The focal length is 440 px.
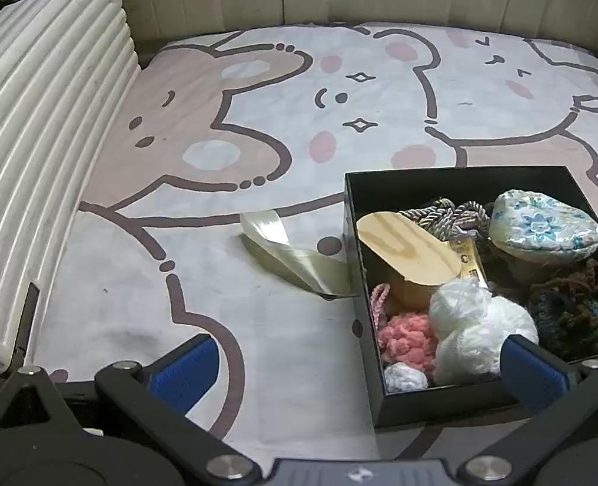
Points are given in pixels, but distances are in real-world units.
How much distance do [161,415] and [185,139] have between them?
41.0cm

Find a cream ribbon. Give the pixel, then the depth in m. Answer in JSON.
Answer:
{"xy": [296, 258], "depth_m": 0.335}

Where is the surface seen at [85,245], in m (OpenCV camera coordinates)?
(-0.211, 0.006, 0.390)

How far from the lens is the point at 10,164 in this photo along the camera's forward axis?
0.349 meters

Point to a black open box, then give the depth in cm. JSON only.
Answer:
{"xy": [496, 402], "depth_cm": 26.1}

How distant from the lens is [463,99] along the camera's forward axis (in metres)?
0.447

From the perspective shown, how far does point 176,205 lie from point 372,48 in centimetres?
32.3

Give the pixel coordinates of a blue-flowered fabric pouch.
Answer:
[546, 227]

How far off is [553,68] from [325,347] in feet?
1.562

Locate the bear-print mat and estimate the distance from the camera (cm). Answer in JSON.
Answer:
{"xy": [302, 102], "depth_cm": 46.3}

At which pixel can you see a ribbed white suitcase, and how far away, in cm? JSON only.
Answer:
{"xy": [2, 161], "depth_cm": 33.8}

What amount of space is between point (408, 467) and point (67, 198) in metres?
0.467

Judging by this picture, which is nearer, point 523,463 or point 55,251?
point 523,463

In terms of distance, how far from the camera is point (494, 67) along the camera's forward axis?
480 mm

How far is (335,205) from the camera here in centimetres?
37.9

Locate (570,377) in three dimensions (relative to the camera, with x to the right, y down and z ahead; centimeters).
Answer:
(5.9, 3.2, 8.0)

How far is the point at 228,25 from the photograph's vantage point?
0.599 metres

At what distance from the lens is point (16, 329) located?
1.107 feet

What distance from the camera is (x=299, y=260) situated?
335mm

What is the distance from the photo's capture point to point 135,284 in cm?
36.0

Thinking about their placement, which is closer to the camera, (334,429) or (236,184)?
(334,429)

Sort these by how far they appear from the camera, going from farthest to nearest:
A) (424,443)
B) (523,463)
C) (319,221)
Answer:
(319,221)
(424,443)
(523,463)
